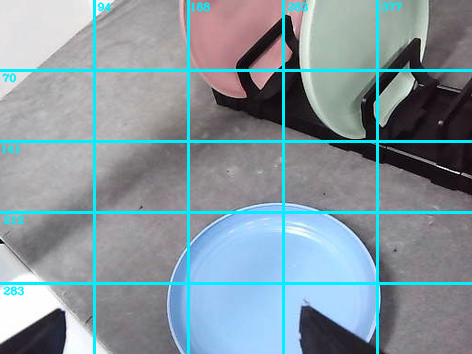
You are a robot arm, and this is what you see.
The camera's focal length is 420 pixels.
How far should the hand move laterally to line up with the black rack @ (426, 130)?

right 26.2 centimetres

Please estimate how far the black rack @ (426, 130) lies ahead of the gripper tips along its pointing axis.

about 35.3 centimetres

